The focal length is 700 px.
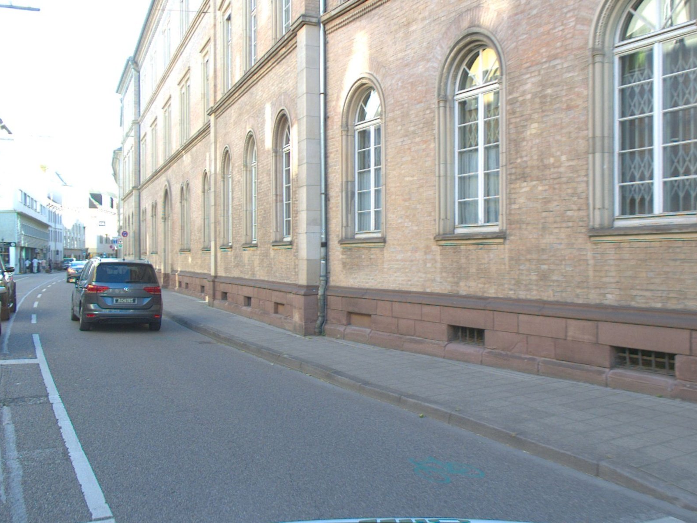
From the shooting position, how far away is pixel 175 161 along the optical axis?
107ft

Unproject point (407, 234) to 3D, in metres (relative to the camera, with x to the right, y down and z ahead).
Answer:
(0.99, -0.43, 11.68)

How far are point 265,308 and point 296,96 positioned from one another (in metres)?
4.89

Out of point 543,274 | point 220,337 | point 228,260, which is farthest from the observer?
point 228,260

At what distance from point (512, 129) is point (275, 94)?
317 inches

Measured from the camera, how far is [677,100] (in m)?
7.89

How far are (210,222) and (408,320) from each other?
1498 centimetres

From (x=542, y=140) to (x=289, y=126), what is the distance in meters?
8.18

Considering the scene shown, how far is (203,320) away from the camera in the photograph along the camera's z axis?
1775 cm

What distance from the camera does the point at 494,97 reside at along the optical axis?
10.5 meters

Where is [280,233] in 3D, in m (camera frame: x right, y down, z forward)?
(-1.57, -0.61, 16.31)

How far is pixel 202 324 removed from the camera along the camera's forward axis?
55.3 feet

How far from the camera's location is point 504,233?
9657 millimetres

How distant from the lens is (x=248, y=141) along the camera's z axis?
61.5 feet

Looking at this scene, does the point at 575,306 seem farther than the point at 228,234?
No

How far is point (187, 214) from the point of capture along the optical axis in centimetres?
3007

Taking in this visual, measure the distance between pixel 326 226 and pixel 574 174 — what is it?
6214 millimetres

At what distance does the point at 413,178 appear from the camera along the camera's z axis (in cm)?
1150

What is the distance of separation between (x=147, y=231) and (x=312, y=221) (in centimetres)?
3334

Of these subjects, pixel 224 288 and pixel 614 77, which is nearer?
pixel 614 77

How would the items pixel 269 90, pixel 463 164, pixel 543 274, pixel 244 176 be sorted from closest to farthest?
pixel 543 274 → pixel 463 164 → pixel 269 90 → pixel 244 176

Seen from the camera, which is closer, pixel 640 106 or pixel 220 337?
pixel 640 106

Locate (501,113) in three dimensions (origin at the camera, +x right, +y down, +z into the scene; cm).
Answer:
(212, -194, 965)
